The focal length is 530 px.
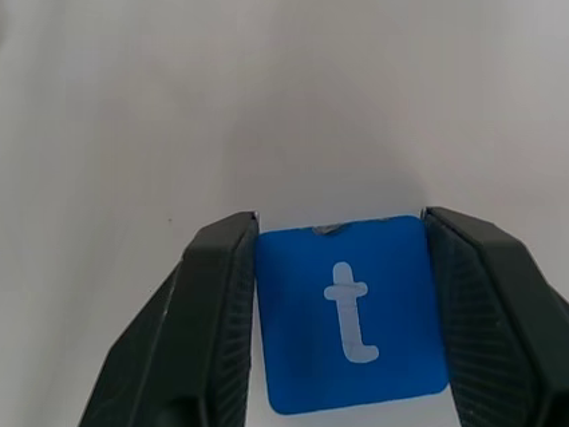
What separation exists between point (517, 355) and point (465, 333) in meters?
0.017

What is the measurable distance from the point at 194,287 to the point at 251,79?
0.055 meters

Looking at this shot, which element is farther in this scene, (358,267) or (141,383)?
(358,267)

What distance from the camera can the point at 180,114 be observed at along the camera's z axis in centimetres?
11.1

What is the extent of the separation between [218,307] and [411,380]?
4.2 cm

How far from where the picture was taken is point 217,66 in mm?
111

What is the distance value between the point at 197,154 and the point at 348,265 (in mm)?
40

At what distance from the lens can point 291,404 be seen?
0.095 metres

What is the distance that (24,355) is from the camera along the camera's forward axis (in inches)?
4.27

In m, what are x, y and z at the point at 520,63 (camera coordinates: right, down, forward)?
(0.050, -0.032, 0.108)

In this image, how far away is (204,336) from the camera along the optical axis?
0.066 metres

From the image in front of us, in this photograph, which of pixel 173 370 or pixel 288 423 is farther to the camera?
pixel 288 423

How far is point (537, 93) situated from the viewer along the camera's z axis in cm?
10.8

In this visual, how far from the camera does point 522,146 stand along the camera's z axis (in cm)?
10.7

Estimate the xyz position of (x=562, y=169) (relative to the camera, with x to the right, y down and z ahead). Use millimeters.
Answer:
(58, -9, 107)

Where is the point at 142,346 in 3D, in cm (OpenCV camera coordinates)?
(-1.7, 1.6, 6.7)

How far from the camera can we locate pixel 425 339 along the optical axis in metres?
0.092

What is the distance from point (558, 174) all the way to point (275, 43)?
0.216 ft

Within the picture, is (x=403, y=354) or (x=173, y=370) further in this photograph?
(x=403, y=354)

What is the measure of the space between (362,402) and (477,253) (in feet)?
0.120

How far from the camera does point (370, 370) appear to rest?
93 millimetres
